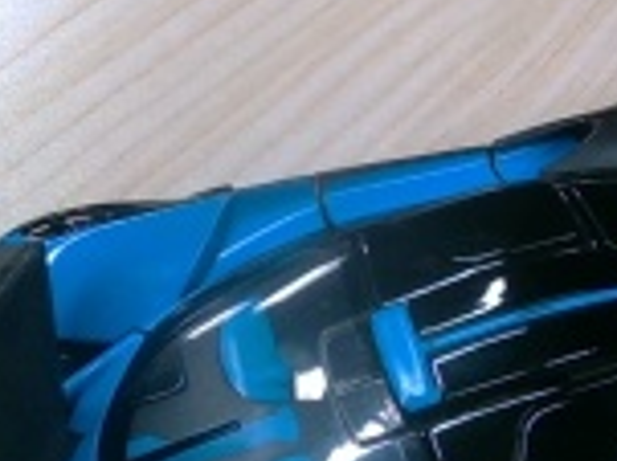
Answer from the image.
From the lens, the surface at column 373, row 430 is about 9.2 centimeters away.
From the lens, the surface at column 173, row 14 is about 16.6 centimeters away.
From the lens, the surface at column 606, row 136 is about 11.8 centimeters away.
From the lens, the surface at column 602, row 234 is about 10.0 centimeters away.
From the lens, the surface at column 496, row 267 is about 9.8 centimeters away.
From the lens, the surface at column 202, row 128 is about 15.2 centimeters away.
